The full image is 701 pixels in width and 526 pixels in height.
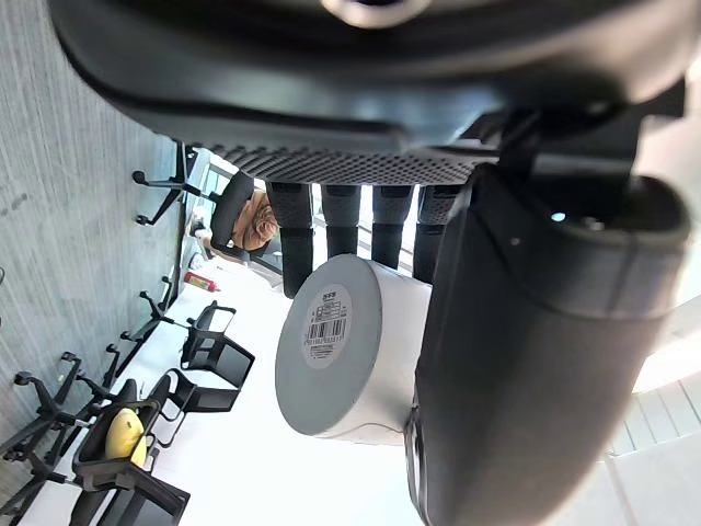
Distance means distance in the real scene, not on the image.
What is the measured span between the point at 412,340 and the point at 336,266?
0.044m

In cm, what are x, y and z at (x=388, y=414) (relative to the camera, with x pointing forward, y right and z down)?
(9.4, 0.6, 3.9)

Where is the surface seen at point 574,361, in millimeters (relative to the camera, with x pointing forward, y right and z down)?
(48, 30, 12)

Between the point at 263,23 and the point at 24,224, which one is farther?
the point at 24,224

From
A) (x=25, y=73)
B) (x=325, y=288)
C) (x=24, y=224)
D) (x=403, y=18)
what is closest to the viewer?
(x=403, y=18)

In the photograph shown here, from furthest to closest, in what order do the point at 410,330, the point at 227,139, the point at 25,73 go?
the point at 25,73
the point at 410,330
the point at 227,139

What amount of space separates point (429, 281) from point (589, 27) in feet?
0.405

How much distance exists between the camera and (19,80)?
894 mm

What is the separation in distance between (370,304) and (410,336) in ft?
0.052

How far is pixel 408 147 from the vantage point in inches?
2.26

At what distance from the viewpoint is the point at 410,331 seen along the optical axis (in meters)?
0.097

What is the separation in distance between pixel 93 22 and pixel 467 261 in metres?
0.061

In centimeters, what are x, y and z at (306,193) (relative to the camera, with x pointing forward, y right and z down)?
(12.7, -2.4, -3.4)

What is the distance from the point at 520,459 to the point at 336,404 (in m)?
0.053

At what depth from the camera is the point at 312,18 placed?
3.8 centimetres

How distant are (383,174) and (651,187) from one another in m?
0.058

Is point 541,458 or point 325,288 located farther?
point 325,288

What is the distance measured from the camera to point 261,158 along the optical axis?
0.284 ft

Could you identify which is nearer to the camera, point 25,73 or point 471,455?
point 471,455

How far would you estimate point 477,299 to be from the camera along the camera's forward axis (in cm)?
5.3

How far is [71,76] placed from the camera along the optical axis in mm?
1070

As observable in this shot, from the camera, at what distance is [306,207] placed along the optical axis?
0.134 meters

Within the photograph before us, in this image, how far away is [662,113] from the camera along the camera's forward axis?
4.5 centimetres
